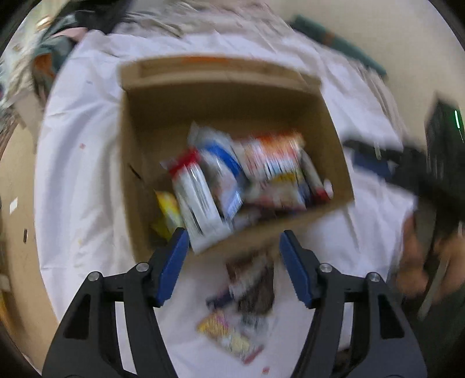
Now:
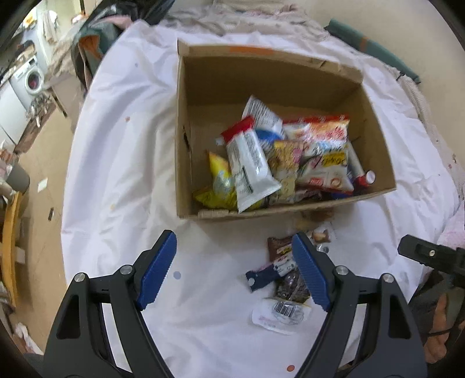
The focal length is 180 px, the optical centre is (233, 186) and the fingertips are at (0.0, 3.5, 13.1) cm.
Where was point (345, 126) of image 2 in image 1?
[296, 141]
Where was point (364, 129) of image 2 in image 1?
[321, 138]
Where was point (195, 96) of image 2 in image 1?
[143, 122]
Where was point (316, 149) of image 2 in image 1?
[266, 171]
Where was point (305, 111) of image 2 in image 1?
[259, 125]
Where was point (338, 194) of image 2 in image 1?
[293, 210]
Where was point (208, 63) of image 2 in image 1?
[151, 93]
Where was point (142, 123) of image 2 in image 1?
[97, 150]
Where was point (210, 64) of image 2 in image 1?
[153, 94]
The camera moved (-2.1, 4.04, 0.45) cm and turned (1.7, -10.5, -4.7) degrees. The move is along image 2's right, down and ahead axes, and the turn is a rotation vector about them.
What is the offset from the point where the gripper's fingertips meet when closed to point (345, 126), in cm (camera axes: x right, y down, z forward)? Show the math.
Match in image 1: (296, 141)
Lens distortion: too large to triangulate
Estimated depth ≈ 19.4 cm
Right of the camera ≈ 14.7 cm
Down from the camera ≈ -8.0 cm
From the fingertips = (right, down, depth) - fingertips = (14.7, -8.0, 19.4) - (0.0, 3.5, 13.1) = (14.7, -11.5, 6.3) cm
Between the fingers? no
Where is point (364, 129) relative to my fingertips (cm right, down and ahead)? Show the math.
Match in image 1: (321, 138)
Lens distortion: too large to triangulate
Estimated depth ≈ 22.4 cm
Right of the camera ≈ 21.3 cm
Down from the camera ≈ -9.2 cm
From the fingertips = (right, down, depth) - fingertips = (21.3, -9.2, 22.4) - (0.0, 3.5, 13.1) = (21.3, -12.7, 9.3) cm
Between the fingers? no
